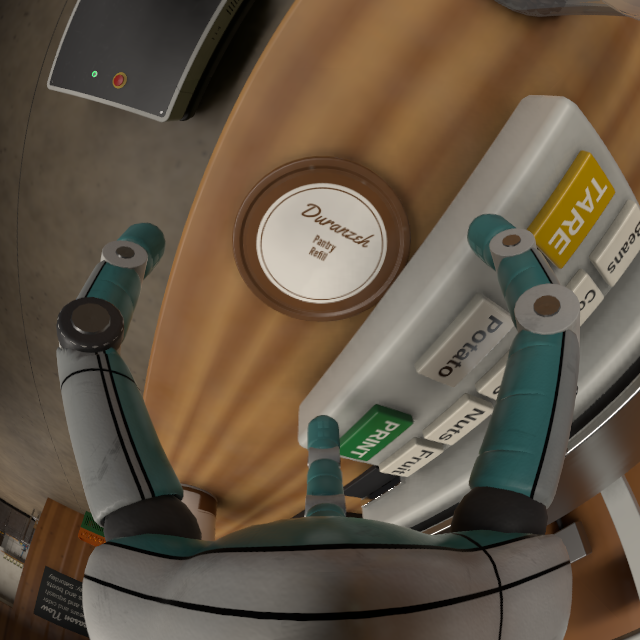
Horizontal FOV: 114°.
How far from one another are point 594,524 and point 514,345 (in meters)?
0.617

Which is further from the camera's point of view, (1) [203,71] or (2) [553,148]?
(1) [203,71]

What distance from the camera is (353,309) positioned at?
0.228 m

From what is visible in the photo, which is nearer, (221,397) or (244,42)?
(221,397)

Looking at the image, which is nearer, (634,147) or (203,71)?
(634,147)

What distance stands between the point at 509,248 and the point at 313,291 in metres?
0.147

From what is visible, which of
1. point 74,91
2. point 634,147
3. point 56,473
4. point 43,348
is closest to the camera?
point 634,147

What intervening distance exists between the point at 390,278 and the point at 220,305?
0.126 m

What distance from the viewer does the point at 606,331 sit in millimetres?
159

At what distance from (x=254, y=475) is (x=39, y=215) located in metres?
1.472

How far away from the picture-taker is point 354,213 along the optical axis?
0.616ft

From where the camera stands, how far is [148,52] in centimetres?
53.7

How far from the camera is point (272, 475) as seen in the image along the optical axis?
0.391 meters

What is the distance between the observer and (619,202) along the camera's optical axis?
123 mm

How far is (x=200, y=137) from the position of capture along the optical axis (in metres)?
0.903

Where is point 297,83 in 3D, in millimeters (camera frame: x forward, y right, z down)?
(147, -13, -134)

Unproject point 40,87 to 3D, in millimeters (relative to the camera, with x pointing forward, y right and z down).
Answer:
(669, -1101, -916)

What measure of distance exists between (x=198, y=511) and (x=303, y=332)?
349 millimetres

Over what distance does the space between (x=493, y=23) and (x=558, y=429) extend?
0.731 feet

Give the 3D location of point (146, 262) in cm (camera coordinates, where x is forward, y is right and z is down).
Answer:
(9.3, -5.7, -1.9)

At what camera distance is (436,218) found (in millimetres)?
197

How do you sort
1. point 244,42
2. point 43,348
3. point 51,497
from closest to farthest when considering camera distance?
1. point 244,42
2. point 43,348
3. point 51,497

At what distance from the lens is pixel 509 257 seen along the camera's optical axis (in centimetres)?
8.5
